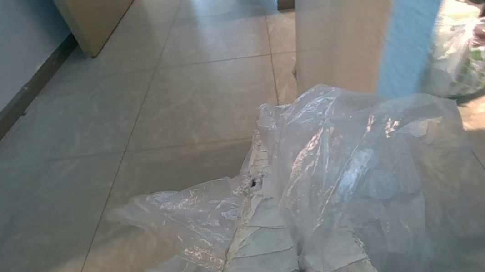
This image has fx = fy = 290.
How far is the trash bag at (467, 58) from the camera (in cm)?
100.2
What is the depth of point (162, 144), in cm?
113.9
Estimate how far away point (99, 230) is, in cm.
90.6
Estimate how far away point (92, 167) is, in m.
1.099
